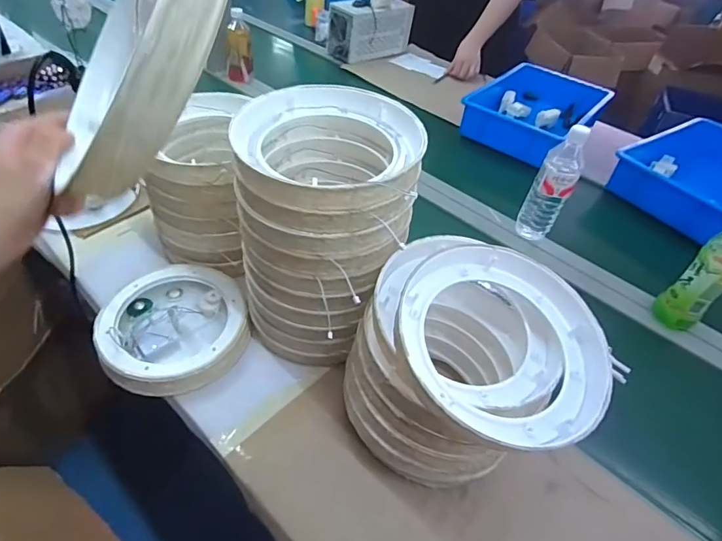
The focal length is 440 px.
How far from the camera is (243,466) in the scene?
538 millimetres

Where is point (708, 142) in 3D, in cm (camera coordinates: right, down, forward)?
(88.5, -32.9, 118.8)

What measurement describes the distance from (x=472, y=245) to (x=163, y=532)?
104.3cm

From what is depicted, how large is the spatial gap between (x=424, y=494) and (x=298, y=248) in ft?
1.081

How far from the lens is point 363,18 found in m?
1.395

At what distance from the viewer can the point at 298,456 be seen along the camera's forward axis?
0.558 m

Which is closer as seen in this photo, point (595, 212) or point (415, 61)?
point (595, 212)

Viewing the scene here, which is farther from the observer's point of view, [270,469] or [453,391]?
[270,469]

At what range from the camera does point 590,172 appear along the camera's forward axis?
1.490 meters

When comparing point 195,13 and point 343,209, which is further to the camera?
point 343,209

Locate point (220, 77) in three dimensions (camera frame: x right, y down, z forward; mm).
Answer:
(-419, -575, 1296)

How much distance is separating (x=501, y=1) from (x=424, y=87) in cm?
33.4

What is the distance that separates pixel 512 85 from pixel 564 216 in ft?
1.541

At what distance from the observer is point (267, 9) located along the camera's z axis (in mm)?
1897

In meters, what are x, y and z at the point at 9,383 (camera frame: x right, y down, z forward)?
(-0.782, 0.252, 0.941)

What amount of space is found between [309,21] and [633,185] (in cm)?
126.0

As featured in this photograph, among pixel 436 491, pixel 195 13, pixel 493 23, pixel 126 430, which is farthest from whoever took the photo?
pixel 493 23

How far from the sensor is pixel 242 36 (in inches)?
48.17

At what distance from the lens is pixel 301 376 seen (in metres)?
0.637

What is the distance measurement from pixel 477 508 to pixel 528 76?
128.8 cm

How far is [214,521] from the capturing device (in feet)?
3.429

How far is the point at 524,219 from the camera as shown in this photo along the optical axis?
2.991ft

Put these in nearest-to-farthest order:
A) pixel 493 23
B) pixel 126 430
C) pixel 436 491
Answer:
pixel 436 491
pixel 126 430
pixel 493 23
